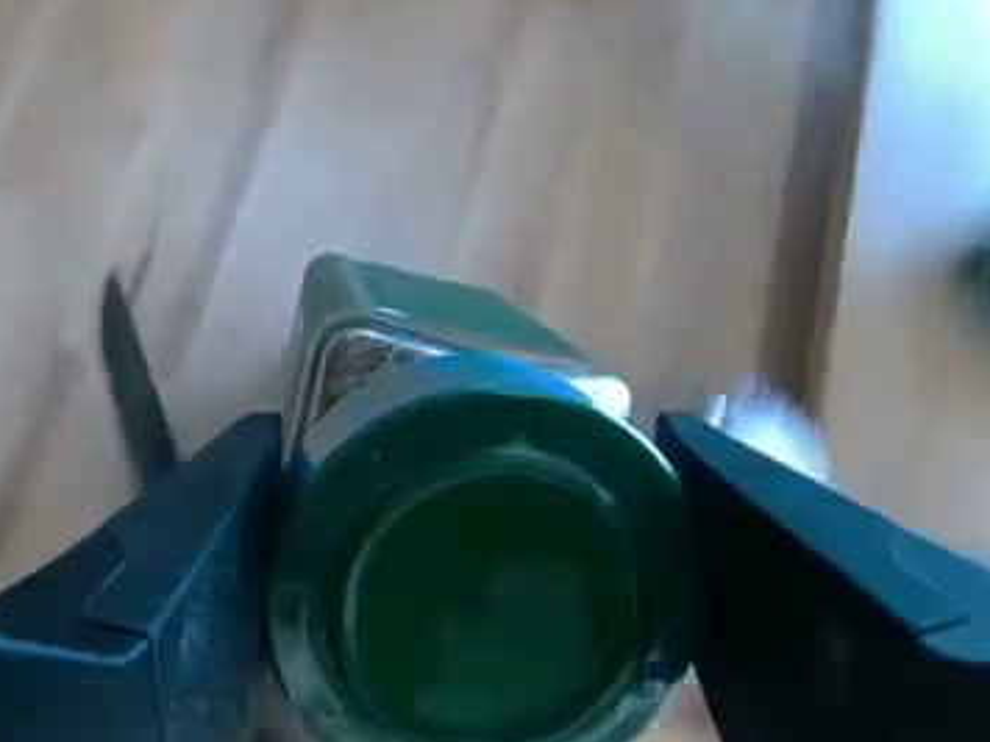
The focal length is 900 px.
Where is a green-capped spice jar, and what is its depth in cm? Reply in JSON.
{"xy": [485, 568], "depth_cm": 8.5}
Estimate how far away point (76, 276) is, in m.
0.315
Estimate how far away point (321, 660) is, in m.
0.085
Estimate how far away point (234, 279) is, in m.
0.335
